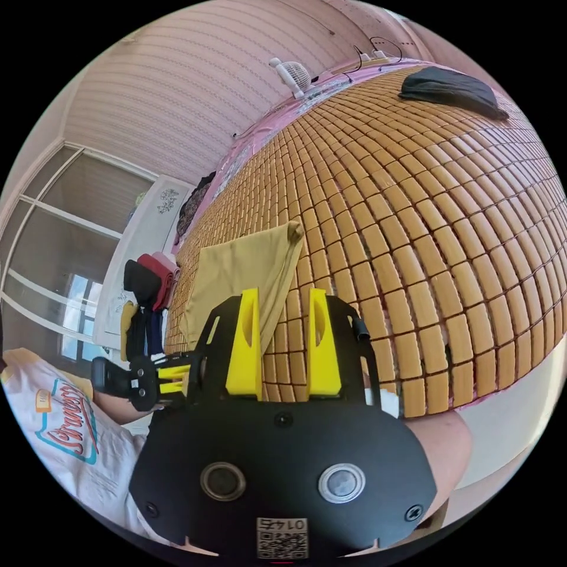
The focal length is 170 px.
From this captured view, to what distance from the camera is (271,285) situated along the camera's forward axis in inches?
10.19

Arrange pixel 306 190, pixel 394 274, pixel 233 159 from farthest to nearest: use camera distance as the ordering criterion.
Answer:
1. pixel 233 159
2. pixel 306 190
3. pixel 394 274

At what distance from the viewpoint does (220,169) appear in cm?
106.0

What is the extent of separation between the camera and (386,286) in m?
0.151

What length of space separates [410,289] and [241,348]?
0.157 metres

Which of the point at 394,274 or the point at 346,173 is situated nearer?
the point at 394,274

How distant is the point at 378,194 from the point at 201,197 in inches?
52.51

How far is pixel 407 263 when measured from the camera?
0.140 m

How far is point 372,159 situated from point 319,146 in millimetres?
168

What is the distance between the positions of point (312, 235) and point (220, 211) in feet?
1.770

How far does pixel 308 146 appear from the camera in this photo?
1.040 ft

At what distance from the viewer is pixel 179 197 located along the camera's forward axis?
1.462 meters

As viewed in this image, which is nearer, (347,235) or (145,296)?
(347,235)

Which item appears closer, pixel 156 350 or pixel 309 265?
pixel 309 265

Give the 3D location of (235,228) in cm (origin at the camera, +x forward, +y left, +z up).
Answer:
(43.7, 14.0, 17.3)

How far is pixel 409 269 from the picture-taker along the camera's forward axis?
13.8 cm

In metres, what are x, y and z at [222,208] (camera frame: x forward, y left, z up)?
(0.596, 0.253, 0.326)

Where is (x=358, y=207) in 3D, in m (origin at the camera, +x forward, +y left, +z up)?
(0.192, -0.097, 0.109)

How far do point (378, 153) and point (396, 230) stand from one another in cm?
15.3

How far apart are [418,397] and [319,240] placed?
220mm

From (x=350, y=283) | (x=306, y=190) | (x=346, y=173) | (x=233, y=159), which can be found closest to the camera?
(x=350, y=283)

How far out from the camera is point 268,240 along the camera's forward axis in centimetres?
28.8

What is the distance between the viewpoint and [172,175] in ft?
4.689
